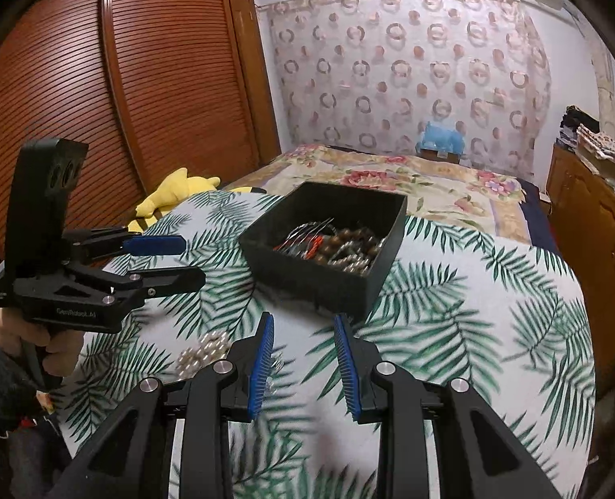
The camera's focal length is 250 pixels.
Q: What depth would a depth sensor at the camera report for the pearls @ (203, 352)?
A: ~18.6 cm
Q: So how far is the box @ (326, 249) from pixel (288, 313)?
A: ~7.5 cm
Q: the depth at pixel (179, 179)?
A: ~69.7 cm
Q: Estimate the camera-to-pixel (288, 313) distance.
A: ~22.1 cm
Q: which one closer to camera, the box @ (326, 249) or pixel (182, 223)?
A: The box @ (326, 249)
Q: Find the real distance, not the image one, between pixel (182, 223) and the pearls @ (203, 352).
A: ~28.9 cm
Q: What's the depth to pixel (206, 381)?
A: ~6.7 cm
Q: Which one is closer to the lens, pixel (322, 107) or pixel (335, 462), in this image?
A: Pixel (335, 462)
